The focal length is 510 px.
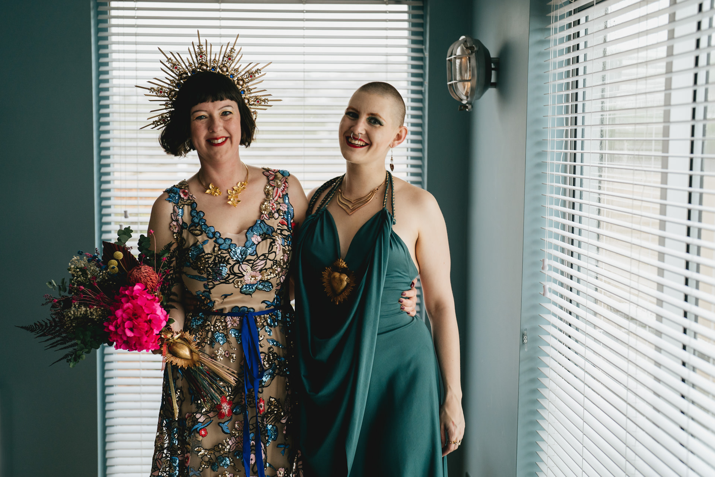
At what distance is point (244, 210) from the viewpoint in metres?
1.78

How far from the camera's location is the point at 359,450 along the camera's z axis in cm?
164

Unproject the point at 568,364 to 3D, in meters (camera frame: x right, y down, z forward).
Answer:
(0.72, 0.43, 1.72)

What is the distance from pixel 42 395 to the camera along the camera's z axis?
2.63 m

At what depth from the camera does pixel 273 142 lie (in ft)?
8.95

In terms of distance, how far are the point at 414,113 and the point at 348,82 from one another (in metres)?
0.39

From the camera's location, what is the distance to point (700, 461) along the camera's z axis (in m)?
1.12

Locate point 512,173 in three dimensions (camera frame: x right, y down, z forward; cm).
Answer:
(62, -26, 203)

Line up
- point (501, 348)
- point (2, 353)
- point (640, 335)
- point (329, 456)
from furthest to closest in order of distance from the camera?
point (2, 353) → point (501, 348) → point (329, 456) → point (640, 335)

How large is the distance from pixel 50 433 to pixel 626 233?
2865mm

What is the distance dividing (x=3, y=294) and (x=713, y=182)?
3.02 metres

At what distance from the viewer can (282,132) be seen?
2725 mm

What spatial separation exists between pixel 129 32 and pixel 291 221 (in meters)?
1.62

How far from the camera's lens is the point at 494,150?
7.34 ft

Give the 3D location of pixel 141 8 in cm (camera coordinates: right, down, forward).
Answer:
(-112, -119, 262)

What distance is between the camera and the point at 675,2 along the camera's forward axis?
1.24 metres

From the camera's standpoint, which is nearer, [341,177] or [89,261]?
[89,261]

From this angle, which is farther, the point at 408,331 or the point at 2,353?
the point at 2,353

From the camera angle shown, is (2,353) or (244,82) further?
(2,353)

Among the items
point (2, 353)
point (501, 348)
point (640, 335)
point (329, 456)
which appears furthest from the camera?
point (2, 353)

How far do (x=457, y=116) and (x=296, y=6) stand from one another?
1027 mm

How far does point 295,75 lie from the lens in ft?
8.86

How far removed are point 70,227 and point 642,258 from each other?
8.42ft
